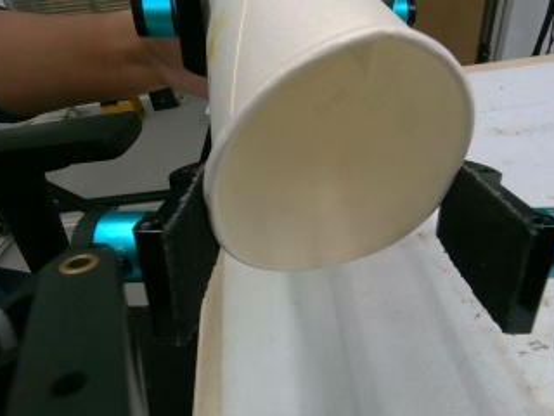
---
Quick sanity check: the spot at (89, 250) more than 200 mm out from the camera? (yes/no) no
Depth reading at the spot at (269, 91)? 68 mm
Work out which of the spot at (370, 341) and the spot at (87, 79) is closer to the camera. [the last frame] the spot at (370, 341)
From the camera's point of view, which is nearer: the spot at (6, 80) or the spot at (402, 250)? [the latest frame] the spot at (402, 250)
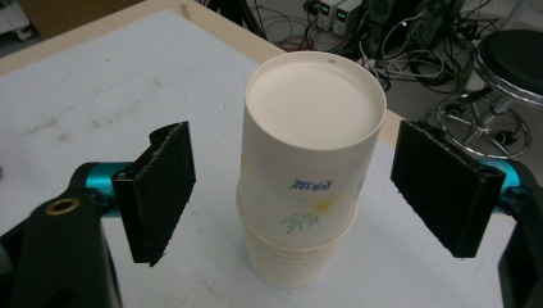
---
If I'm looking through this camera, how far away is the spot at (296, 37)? 1619 mm
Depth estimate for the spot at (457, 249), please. 77 mm
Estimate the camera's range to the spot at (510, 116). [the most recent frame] 1053 mm
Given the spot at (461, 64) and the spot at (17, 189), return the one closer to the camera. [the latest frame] the spot at (17, 189)
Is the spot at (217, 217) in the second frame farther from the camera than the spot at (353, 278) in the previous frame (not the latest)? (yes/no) yes
